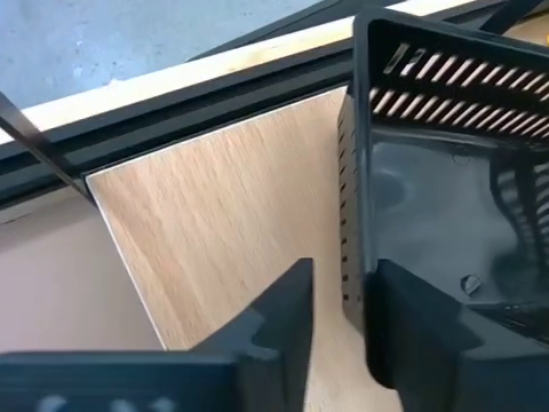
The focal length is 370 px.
Calculate the distance from the spot at pixel (439, 268) to the spot at pixel (408, 245). Use mm.
Answer: 18 mm
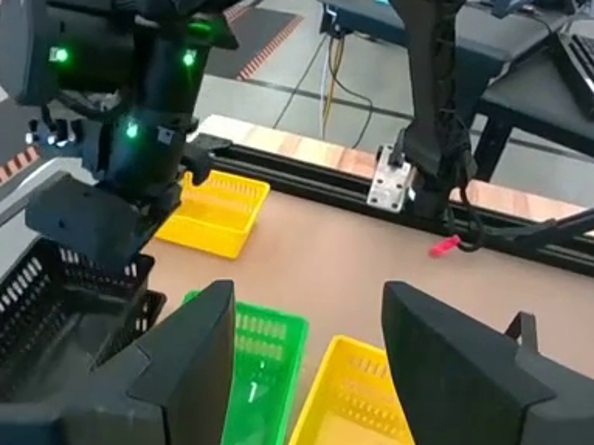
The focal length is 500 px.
Calculate the distance from the spot at pixel (310, 123) to the spot at pixel (255, 53). Use mm.
Answer: 986 mm
